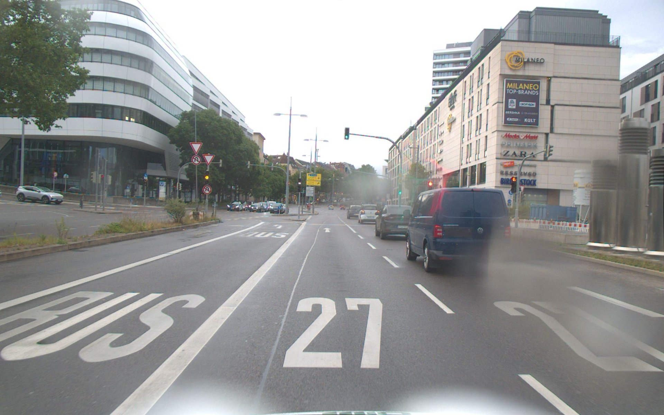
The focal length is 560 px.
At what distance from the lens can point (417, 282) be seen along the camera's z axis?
37.8ft

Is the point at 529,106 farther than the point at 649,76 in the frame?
No

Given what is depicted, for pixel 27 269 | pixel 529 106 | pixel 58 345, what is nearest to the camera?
pixel 58 345

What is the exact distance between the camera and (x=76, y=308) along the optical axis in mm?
7966

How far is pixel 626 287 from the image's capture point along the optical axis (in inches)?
443

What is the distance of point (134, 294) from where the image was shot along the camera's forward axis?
30.4ft

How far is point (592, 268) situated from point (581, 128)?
58111 millimetres

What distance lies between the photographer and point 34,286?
9719 mm

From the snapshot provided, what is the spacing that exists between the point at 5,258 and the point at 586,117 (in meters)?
67.3

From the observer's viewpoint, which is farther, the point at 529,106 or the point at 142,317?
the point at 529,106

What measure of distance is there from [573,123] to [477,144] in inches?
513

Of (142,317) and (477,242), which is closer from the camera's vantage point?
(142,317)

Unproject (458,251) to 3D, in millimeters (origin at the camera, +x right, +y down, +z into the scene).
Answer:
(2715, 1014, 12565)

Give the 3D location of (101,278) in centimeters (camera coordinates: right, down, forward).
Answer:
(-466, 141, 1104)

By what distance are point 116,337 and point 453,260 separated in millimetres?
8050

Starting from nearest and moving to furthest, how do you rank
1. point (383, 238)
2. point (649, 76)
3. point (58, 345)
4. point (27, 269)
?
point (58, 345)
point (27, 269)
point (383, 238)
point (649, 76)

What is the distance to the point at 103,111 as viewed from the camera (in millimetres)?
77127

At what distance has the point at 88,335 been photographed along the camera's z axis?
6459 millimetres

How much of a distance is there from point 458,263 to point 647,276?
4.64 meters

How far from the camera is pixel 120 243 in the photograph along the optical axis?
795 inches

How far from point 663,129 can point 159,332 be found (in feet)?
263

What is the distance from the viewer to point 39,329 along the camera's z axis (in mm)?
6575

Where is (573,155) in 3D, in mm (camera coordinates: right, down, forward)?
(28624, -5644, 67640)
